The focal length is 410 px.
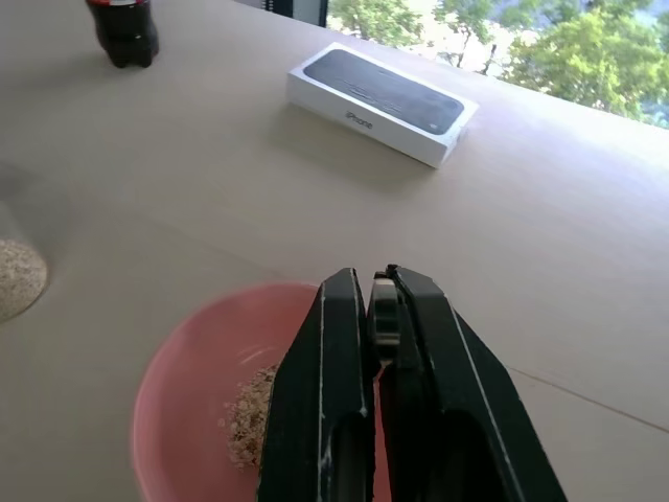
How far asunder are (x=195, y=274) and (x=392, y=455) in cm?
25.2

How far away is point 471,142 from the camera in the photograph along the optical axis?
0.43 meters

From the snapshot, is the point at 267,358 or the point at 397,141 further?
the point at 397,141

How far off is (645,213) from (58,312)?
0.50 meters

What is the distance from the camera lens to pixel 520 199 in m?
0.39

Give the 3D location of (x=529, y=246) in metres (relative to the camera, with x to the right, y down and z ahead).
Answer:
(0.169, -0.003, 0.349)

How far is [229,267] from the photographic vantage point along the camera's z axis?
30.1 cm

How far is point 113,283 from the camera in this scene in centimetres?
28.0

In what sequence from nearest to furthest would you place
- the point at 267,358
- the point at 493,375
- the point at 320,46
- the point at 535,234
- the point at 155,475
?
the point at 493,375
the point at 155,475
the point at 267,358
the point at 535,234
the point at 320,46

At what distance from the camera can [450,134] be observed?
15.50 inches

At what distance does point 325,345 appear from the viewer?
6.8 cm

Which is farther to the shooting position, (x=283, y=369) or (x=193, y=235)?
(x=193, y=235)

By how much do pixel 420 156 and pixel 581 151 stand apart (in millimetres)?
197

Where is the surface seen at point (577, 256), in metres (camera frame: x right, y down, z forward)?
(0.209, 0.006, 0.347)

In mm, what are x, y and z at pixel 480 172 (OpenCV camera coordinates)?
(147, -76, 403)

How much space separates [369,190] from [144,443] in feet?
0.86

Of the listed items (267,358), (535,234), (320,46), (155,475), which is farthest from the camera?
(320,46)

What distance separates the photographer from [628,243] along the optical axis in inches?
14.36

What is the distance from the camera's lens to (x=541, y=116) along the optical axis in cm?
48.0

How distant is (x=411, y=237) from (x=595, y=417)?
174mm

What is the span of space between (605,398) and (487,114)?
0.32 metres

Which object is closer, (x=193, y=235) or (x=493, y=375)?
(x=493, y=375)

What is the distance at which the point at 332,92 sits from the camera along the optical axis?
41.2 centimetres
